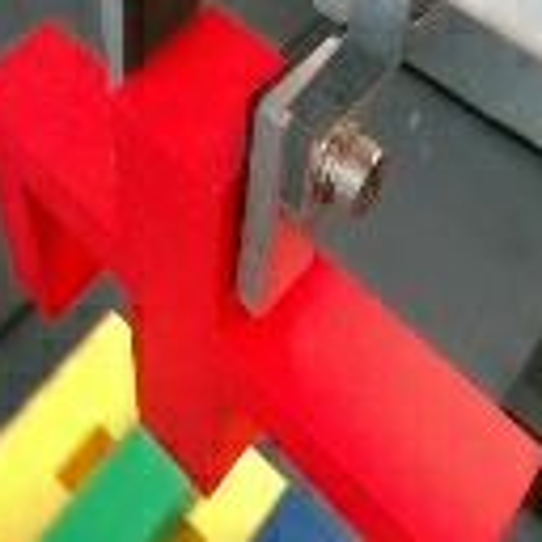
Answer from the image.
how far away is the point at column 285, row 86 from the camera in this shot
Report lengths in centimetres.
Along the camera's viewing axis, the point at column 285, row 86 is 11.9 centimetres out.
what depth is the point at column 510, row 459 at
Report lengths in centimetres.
The range from the camera to the point at column 510, row 459 is 14.4 centimetres.
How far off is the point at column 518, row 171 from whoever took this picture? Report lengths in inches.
The point at column 518, row 171 has a depth from the camera of 22.8 inches.
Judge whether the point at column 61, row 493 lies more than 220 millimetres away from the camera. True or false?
True
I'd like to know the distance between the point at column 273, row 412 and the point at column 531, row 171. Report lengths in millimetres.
Between the point at column 273, row 412 and the point at column 531, row 171, the distance is 486 millimetres.
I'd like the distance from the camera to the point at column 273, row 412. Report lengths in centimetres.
The distance between the lens and the point at column 273, row 412 is 14.9 centimetres.
